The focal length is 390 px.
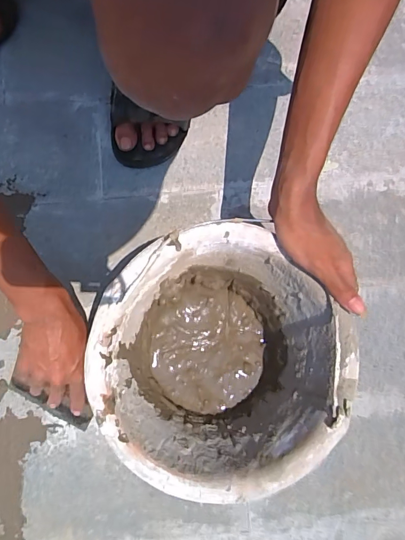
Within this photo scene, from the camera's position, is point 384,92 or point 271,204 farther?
point 384,92

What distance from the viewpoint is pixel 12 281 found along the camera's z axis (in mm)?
376

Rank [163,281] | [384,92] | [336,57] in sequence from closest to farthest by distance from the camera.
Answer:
[336,57]
[163,281]
[384,92]

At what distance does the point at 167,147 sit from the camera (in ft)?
1.79

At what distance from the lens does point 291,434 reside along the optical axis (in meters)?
0.40

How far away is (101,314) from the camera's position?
1.213ft

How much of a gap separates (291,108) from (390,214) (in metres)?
0.27

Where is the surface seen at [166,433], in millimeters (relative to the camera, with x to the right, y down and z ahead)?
(-38, 173, 422)

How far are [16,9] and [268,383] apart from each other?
63.4cm

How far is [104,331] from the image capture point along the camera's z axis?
1.216ft

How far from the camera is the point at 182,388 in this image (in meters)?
0.50

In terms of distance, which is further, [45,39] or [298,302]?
[45,39]

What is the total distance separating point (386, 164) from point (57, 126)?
0.48 m

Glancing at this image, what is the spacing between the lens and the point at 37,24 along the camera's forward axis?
566 millimetres

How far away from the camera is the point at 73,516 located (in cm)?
51.8

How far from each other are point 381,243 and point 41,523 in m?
0.59

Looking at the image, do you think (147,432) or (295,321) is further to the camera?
(295,321)

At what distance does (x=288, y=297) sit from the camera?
44.0cm

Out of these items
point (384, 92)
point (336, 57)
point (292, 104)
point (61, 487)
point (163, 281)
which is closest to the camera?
point (336, 57)

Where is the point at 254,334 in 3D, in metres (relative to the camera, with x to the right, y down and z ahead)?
(0.069, 0.086, 0.532)

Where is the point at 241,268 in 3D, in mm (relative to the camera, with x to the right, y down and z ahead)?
(44, -2, 450)

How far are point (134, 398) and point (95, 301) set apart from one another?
173mm

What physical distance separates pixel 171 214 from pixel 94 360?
0.837 ft
